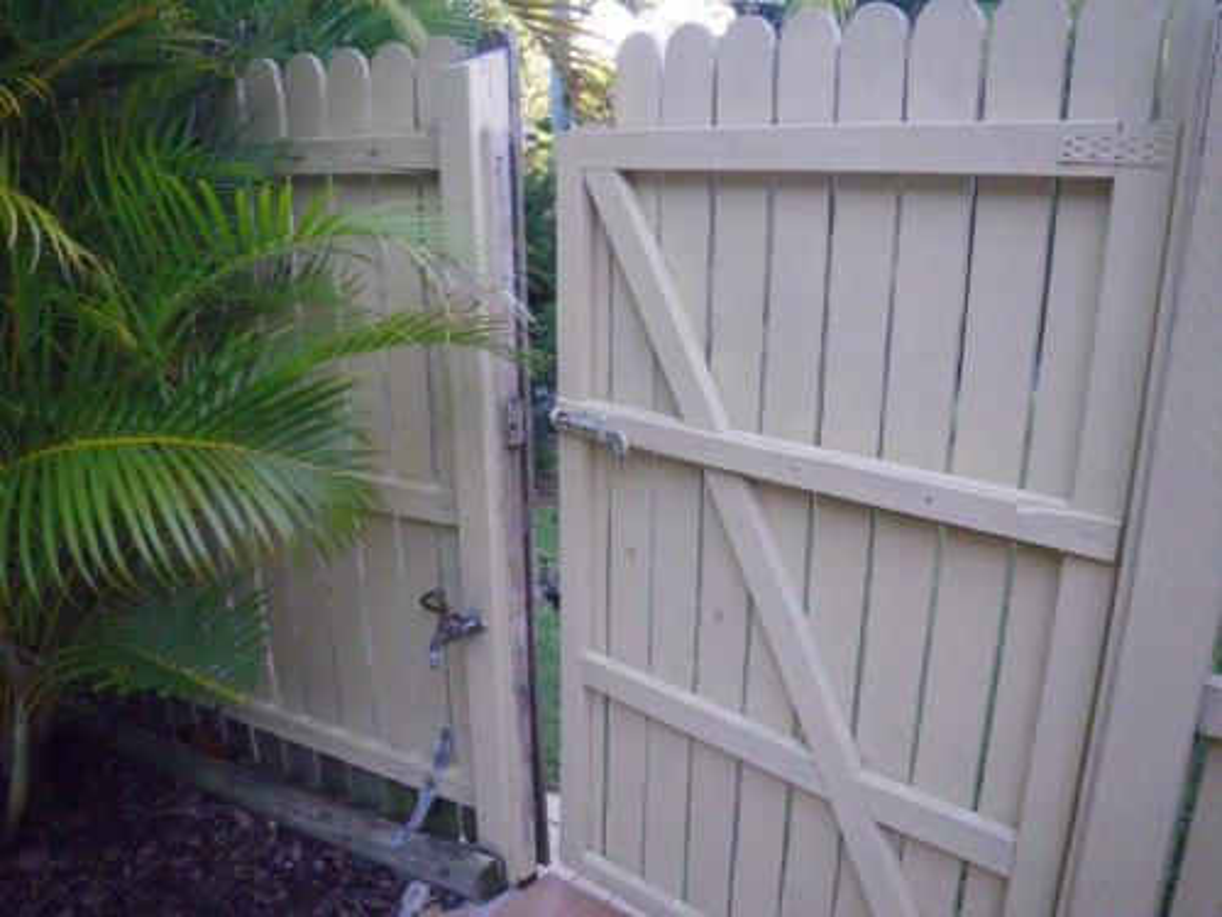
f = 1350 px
Q1. Of the horizontal wooden rail at (883, 150) and the fence post at (490, 463), name the bigger one.
A1. fence post

Q2. Check whether the width of the fence post at (490, 463) is under 0.16 meters.
A2. Yes.

Q3. Depth check: which is nearer the camera, the horizontal wooden rail at (883, 150) or the fence post at (490, 463)?
A3. horizontal wooden rail

Q4. How distant is the fence post at (490, 463) from the horizontal wooden rail at (883, 150) in m? Digits only.
A4. 1.02

